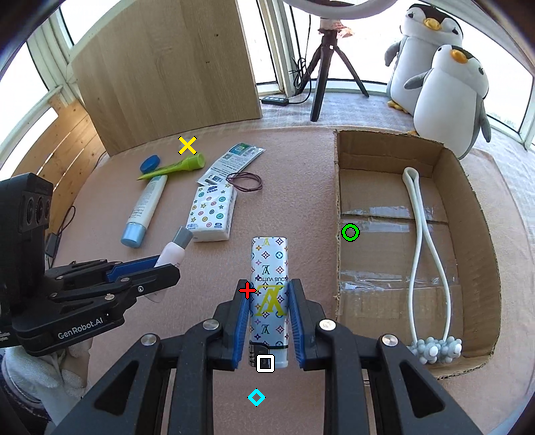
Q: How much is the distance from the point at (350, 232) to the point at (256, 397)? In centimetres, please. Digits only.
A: 20.1
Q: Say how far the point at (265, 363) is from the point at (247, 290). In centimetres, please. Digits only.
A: 4.3
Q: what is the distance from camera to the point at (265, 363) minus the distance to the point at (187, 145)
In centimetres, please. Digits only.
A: -28.5
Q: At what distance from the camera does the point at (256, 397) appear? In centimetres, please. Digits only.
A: 15.3
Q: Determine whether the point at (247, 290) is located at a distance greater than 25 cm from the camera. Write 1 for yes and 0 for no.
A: 0
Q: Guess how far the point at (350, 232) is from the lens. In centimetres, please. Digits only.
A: 21.7
